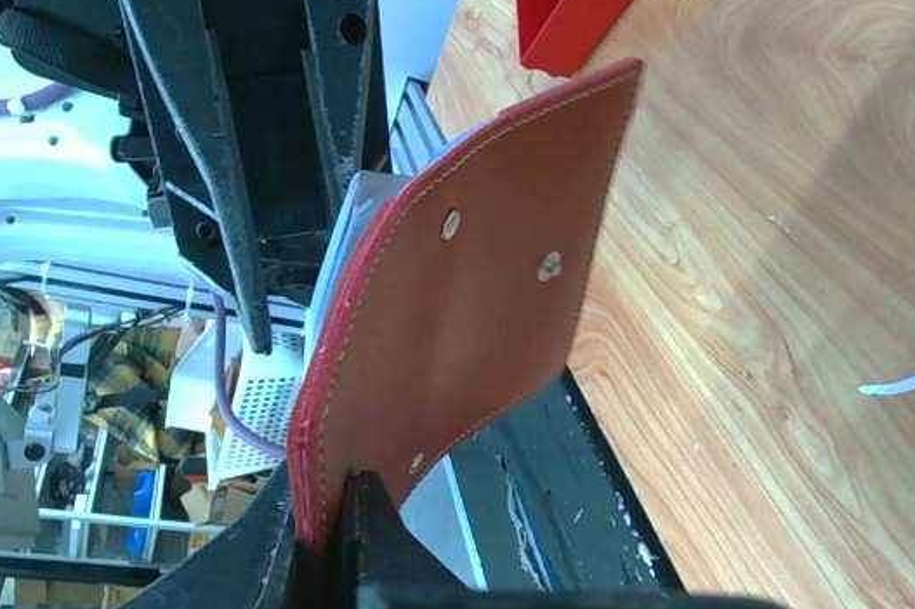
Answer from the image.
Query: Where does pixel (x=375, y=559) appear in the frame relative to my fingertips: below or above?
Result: Below.
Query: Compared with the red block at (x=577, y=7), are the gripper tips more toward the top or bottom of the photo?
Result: Bottom.
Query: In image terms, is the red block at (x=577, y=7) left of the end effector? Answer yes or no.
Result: No.
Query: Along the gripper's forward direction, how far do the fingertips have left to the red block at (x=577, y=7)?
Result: 0.31 m.
